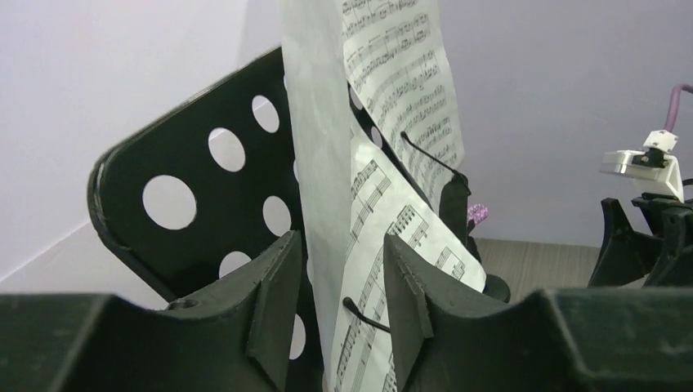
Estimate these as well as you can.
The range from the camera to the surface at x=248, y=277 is 92 millimetres.
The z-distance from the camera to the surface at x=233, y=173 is 170 millimetres.
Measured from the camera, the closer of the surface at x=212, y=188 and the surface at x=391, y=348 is the surface at x=212, y=188.
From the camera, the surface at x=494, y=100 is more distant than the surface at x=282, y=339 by 667 millimetres.
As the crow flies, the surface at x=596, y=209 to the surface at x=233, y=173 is 885 millimetres.
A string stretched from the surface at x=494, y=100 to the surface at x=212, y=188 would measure 758 millimetres.
